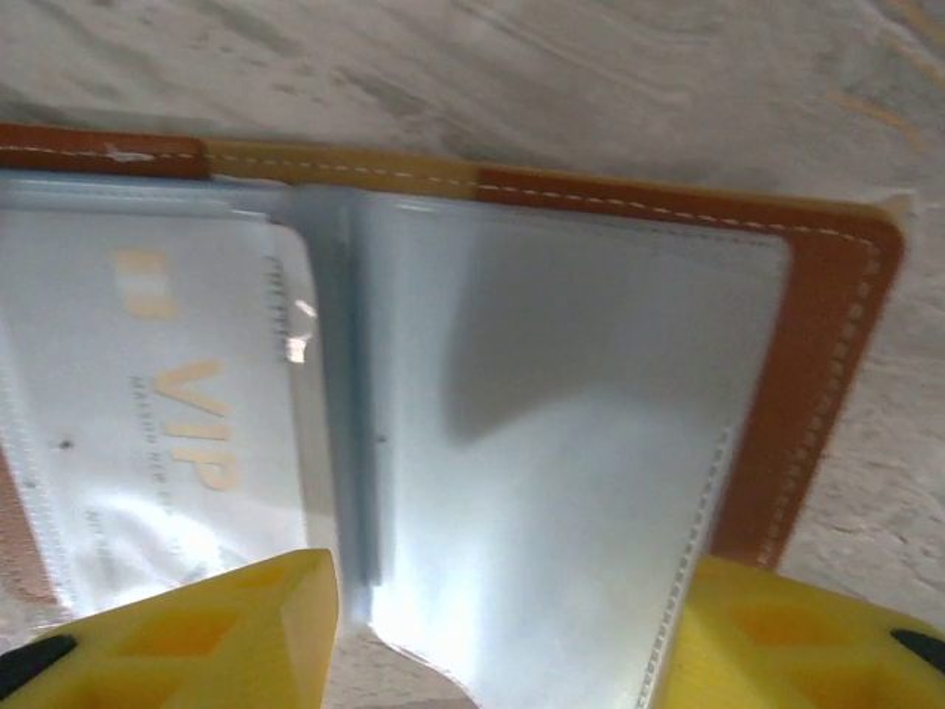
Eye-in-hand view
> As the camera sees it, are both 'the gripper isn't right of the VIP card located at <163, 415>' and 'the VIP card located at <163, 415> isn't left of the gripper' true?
no
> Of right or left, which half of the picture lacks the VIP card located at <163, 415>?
right
